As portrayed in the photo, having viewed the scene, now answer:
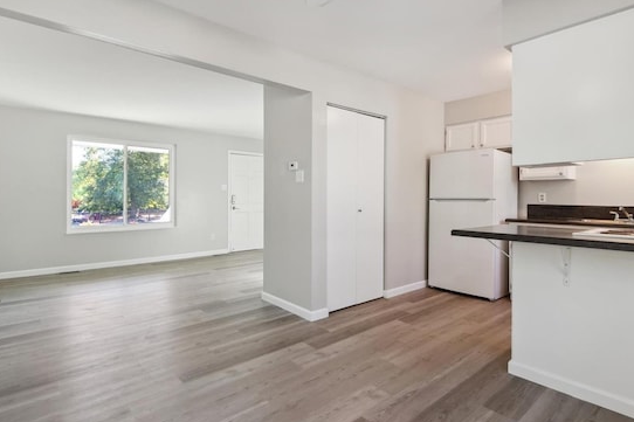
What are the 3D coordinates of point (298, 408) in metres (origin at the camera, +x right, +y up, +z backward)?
(-0.10, -1.08, -1.94)

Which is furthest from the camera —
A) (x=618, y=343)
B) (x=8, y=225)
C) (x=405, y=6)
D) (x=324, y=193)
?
(x=8, y=225)

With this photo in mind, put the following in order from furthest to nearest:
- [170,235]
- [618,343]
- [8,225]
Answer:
1. [170,235]
2. [8,225]
3. [618,343]

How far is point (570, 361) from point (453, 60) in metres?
2.63

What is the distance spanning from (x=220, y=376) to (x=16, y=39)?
10.2 ft

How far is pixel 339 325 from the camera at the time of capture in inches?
125

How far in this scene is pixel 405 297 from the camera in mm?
4069

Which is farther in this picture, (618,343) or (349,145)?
(349,145)

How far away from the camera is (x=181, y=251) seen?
6485 mm

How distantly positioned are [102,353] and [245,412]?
1.40m

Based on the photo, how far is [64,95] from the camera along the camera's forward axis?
4255 mm

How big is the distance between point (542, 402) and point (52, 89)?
17.9 feet

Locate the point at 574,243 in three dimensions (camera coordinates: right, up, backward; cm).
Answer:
(130, -16, -178)

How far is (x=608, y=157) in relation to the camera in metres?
1.96

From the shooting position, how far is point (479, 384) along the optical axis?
7.27ft

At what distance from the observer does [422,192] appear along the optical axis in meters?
4.46

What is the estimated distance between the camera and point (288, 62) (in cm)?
303

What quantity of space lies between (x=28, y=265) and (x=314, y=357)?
189 inches

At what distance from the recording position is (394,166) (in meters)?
4.07

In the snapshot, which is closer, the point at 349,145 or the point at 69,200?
the point at 349,145

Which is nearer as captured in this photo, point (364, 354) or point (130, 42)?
point (130, 42)

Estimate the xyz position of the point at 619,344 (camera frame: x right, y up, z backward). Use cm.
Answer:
(163, -72, -194)

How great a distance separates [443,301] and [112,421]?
3.27 m
